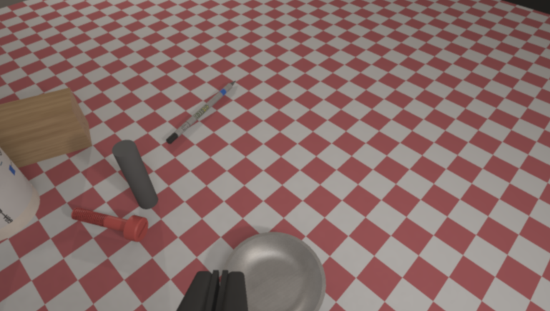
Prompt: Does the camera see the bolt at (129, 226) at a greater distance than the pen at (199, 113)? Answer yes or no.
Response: no

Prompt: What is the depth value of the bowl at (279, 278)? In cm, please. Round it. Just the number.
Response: 29

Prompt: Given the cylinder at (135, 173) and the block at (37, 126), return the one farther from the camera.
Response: block

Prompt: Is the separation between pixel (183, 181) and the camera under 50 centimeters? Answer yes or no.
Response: yes

